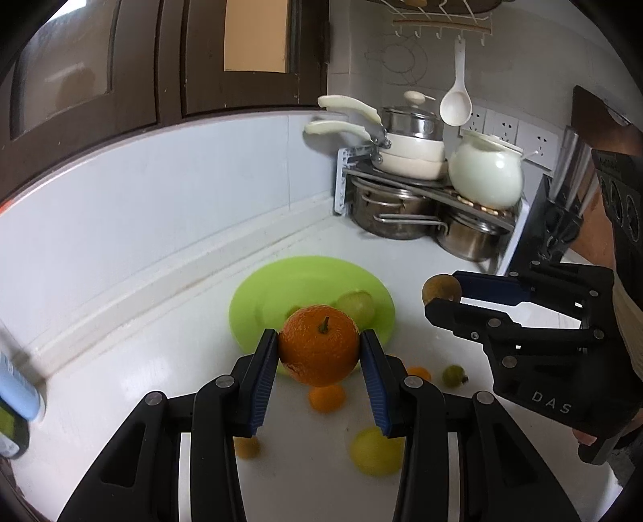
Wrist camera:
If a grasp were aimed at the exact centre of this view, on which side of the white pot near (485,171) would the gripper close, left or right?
left
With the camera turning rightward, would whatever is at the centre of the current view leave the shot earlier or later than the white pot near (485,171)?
earlier
